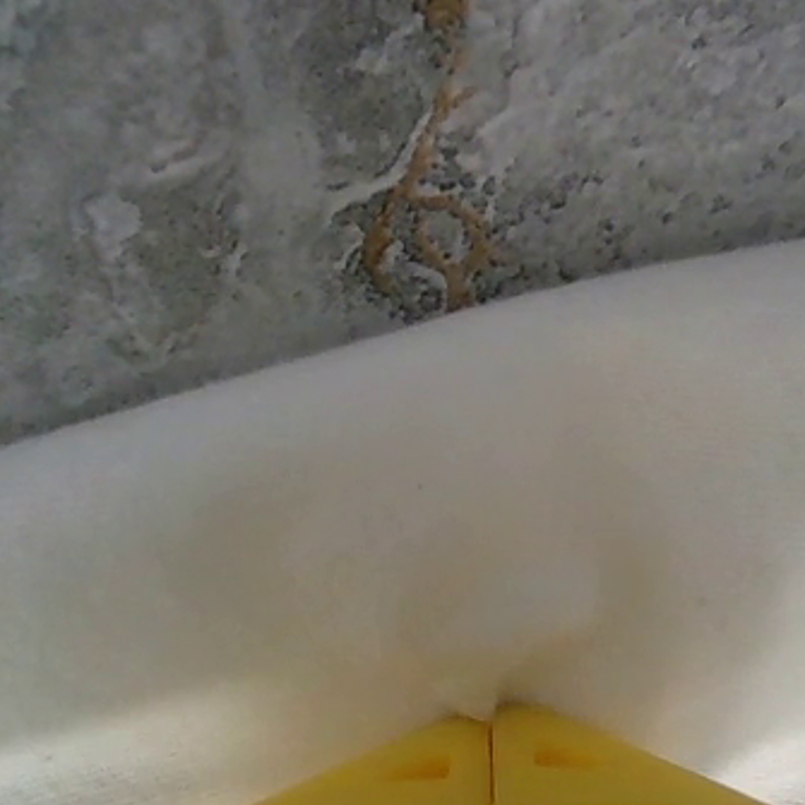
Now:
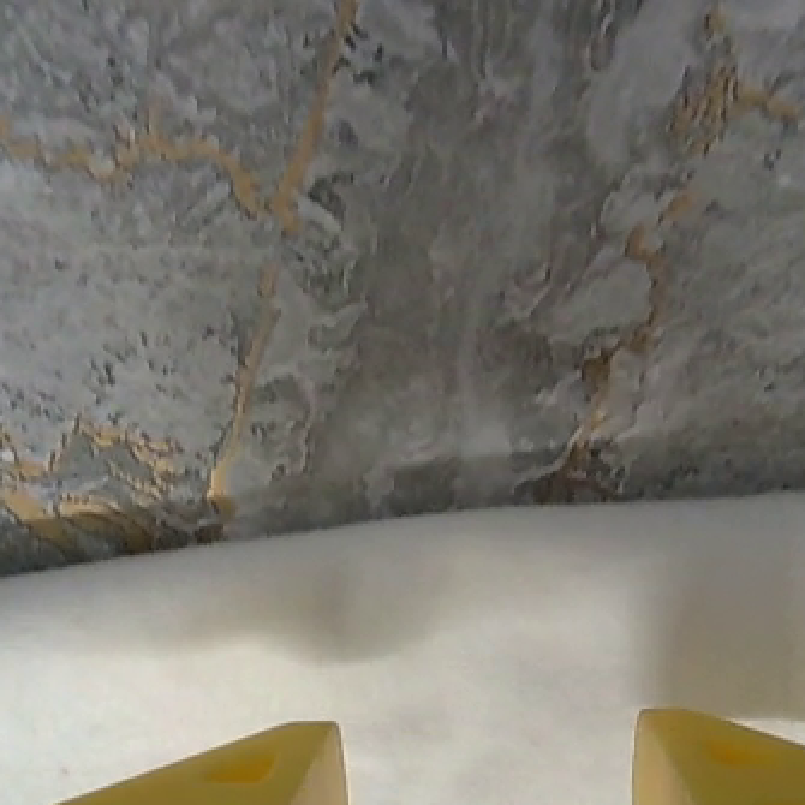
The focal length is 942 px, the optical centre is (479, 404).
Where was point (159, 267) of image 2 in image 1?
out of view
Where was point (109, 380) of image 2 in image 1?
out of view
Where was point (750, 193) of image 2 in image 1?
out of view
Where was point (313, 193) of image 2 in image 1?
out of view
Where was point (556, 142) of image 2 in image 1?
out of view
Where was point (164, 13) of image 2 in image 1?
out of view
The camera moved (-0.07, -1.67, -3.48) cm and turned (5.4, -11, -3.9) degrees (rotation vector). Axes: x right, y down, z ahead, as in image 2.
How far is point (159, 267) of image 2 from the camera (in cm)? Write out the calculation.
In image 1: out of view, so can't triangulate
Depth by eye ≈ 9.7 cm
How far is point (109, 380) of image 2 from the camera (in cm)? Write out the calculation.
In image 1: out of view, so can't triangulate
Depth by eye ≈ 10.1 cm
